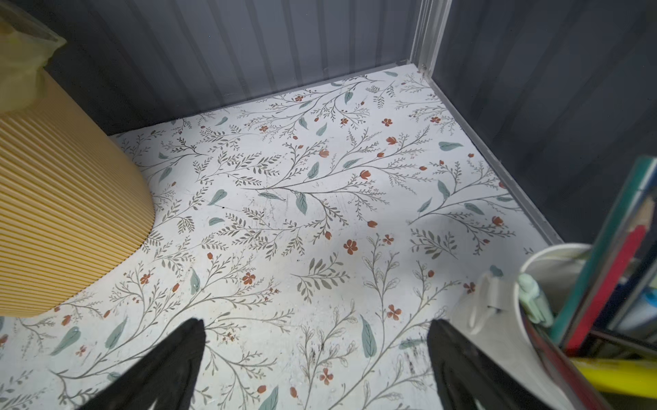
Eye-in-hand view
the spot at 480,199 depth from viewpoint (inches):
11.3
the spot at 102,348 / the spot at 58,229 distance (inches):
5.2
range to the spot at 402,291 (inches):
9.7
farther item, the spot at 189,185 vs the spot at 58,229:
spot at 189,185
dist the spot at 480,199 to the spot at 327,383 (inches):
10.4
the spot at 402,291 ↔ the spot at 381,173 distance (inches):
6.0
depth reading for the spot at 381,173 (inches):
12.9
